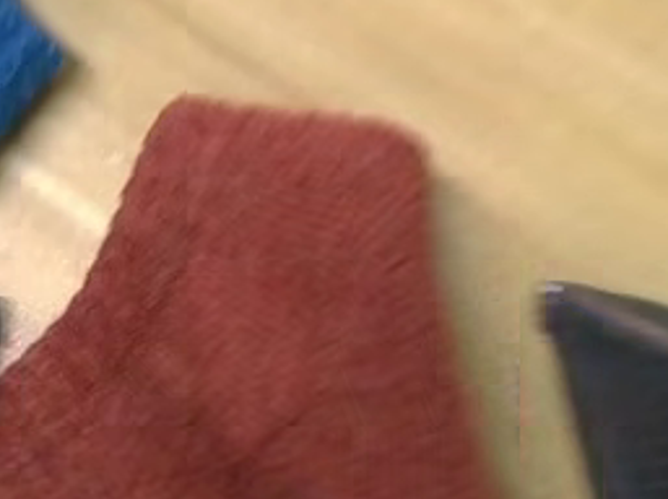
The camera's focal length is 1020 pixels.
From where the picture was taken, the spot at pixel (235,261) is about six inches away.
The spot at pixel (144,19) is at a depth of six inches.
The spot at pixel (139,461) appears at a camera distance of five inches.
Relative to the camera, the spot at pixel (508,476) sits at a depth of six inches.
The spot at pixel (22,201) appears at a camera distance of six inches.
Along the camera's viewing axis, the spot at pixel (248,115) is six inches out.
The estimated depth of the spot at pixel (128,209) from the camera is six inches.
